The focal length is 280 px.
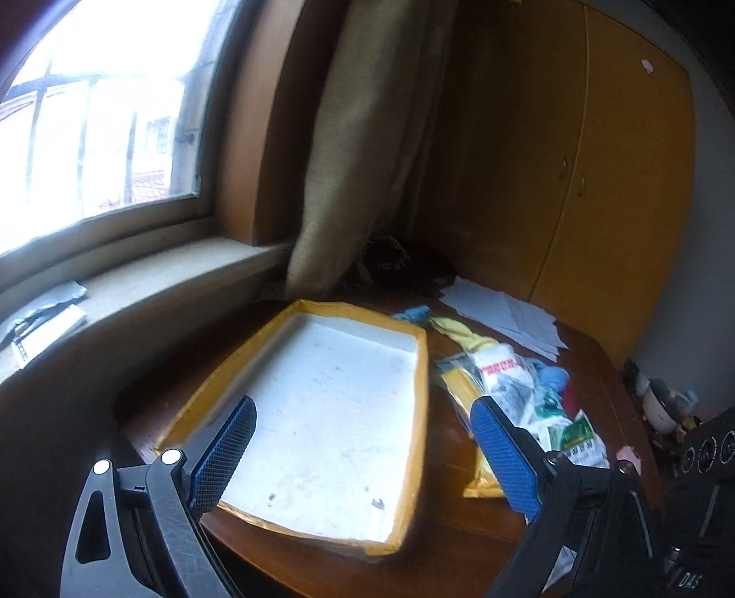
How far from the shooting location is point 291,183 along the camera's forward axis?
15.09 inches

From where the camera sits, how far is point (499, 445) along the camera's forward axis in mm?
81

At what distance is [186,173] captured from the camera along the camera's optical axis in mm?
327

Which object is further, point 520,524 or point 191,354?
point 191,354

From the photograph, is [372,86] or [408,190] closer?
[372,86]

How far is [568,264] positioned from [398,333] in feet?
1.961

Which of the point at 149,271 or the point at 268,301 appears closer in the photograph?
the point at 149,271

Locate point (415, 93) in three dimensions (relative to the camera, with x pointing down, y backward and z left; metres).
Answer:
(-0.457, -0.434, -0.108)

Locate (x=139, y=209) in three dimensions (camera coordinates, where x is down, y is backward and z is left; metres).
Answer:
(-0.147, -0.274, 0.303)

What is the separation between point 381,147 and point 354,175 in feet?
0.317

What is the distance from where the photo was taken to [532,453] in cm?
6.8

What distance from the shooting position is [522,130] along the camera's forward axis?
534mm

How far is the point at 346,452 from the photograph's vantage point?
241 millimetres

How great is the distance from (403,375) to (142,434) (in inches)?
12.32

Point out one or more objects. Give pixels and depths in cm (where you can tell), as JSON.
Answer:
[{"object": "wooden wardrobe", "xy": [597, 160]}, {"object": "beige curtain", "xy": [363, 152], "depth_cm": 35.3}, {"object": "sill", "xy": [137, 275], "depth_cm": 25.2}, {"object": "yellow cloth", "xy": [464, 335], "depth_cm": 43.6}]

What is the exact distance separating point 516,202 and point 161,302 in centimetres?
78.7

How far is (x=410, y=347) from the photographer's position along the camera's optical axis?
15.37 inches

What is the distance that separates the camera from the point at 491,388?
1.086 ft
